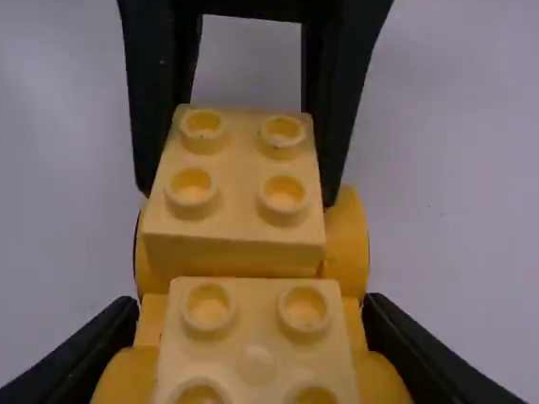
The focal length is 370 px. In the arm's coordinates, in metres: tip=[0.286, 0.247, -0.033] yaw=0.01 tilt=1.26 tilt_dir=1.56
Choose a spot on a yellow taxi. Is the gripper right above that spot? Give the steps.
Yellow taxi: pixel (236, 253)
Where the gripper would land: (254, 317)
Offset right in the picture ~ -0.005 m
Offset up in the picture ~ -0.004 m
Picture right, in the arm's axes = (cos(yaw), sin(yaw)) = (cos(0.01), sin(0.01)) = (1.000, 0.010)
Picture up, in the arm's axes = (-sin(yaw), cos(yaw)) = (-0.010, 1.000)
Move = offset right * picture right + offset up * picture up = -0.005 * (1.000, 0.010) + (-0.004) * (-0.010, 1.000) = (-0.005, -0.004) m
Goal = tip + move = (0.286, 0.247) + (-0.005, -0.004) = (0.281, 0.243) m
Length of the move = sqrt((-0.005)**2 + (-0.004)**2) = 0.006 m
Lined up (within 0.02 m)? 0.006 < 0.02, so yes
